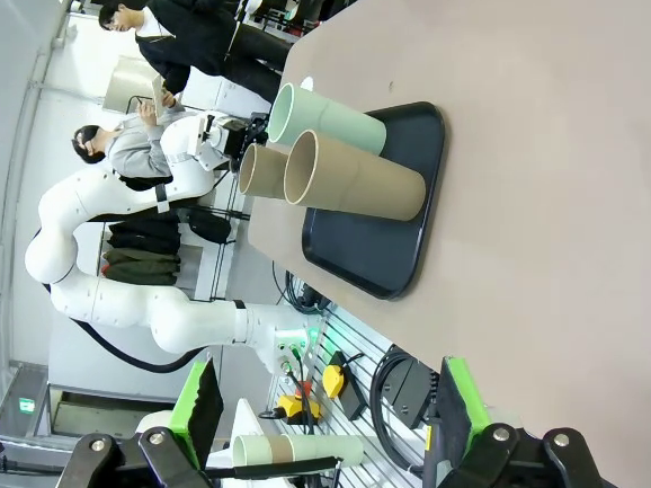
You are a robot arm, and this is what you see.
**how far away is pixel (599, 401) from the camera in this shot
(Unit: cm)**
25.7 cm

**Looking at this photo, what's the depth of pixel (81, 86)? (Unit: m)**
3.416 m

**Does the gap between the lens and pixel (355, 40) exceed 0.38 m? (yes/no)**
Yes

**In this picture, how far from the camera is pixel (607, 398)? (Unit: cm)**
25.1 cm

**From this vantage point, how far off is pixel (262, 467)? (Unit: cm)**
62.5 cm

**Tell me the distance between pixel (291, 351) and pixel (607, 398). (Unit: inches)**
31.9 in

